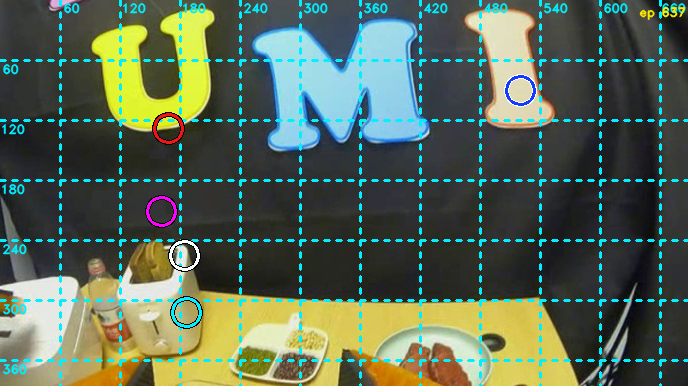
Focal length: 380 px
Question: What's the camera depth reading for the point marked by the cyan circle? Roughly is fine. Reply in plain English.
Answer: Maybe 57 cm.

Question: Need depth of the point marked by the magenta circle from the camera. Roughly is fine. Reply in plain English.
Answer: Roughly 85 cm.

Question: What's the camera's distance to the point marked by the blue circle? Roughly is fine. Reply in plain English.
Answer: The depth is 75 cm.

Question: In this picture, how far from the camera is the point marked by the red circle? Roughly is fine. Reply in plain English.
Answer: Somewhere near 78 cm.

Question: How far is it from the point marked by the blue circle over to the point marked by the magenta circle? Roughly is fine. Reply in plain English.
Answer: About 93 cm.

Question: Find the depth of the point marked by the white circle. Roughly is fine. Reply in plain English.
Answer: Maybe 67 cm.

